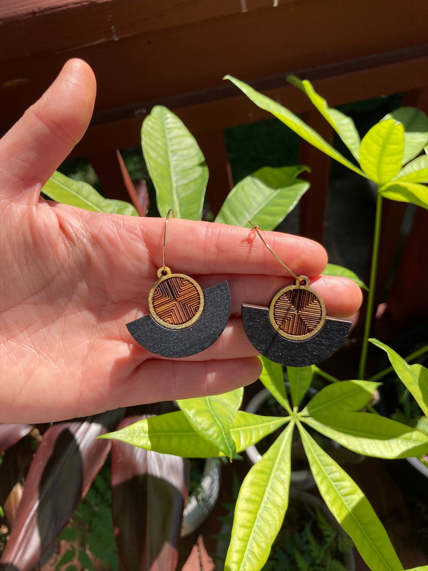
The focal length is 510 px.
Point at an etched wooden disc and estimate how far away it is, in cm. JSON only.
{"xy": [297, 312], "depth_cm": 19.7}
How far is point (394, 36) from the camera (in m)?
0.22
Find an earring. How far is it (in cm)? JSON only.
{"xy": [293, 324], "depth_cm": 19.9}
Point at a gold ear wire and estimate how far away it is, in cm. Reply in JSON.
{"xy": [271, 250], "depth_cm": 18.9}
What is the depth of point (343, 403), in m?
0.21
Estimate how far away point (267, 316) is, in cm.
19.7
